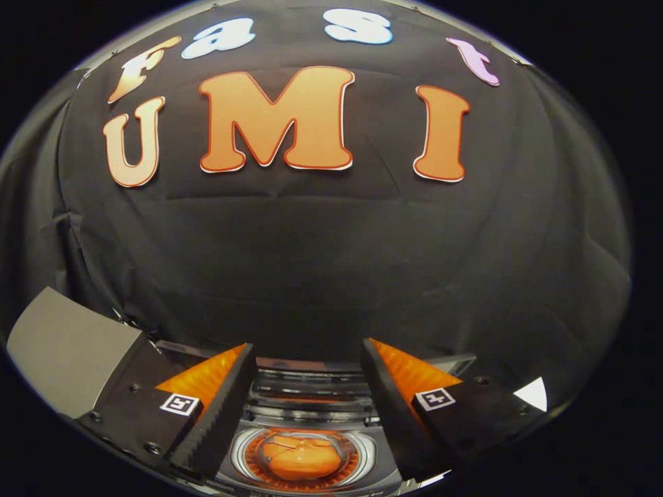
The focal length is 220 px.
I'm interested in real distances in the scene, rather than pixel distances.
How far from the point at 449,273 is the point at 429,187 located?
31.6 cm

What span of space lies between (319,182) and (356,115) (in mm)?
221

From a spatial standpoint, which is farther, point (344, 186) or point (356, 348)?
point (356, 348)

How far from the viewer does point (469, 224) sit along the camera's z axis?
57.6 cm

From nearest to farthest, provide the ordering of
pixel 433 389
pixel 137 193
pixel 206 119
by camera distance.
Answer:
pixel 433 389
pixel 206 119
pixel 137 193

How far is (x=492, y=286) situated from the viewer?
65.8 cm

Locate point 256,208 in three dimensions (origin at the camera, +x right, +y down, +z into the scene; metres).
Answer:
(-0.188, -0.117, 0.535)

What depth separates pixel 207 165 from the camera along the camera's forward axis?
466 mm

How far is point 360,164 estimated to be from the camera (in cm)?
50.2

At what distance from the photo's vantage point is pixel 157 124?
373 millimetres

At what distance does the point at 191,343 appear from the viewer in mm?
802

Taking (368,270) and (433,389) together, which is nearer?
(433,389)

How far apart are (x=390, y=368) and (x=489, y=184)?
690mm

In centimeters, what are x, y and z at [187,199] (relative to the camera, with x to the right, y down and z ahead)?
(-39.1, -16.0, 50.5)

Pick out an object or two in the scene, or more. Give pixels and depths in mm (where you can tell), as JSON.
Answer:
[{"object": "flat grey panel", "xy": [68, 348]}, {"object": "small top-loading washing machine", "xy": [371, 452]}, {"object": "lid", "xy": [309, 383]}, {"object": "black cloth wall", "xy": [302, 262], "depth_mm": 606}]

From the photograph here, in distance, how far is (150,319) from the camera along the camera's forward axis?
0.752 metres

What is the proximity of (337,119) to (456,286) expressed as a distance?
0.677 m

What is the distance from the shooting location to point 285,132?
448 mm
